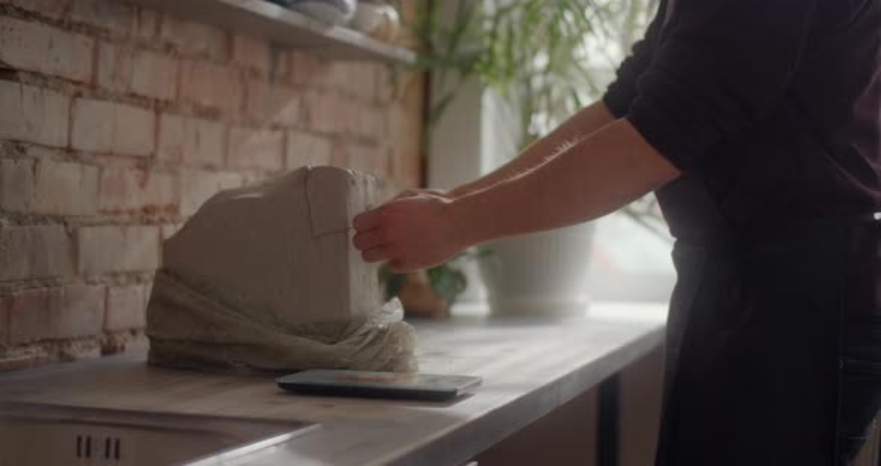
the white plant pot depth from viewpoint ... 303 centimeters
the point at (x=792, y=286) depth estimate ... 195 centimeters
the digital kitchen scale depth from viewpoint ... 194 centimeters
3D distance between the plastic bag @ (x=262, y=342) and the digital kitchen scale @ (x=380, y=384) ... 22 centimeters
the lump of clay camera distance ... 215 centimeters
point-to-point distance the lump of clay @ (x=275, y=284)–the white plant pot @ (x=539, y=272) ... 95 centimeters
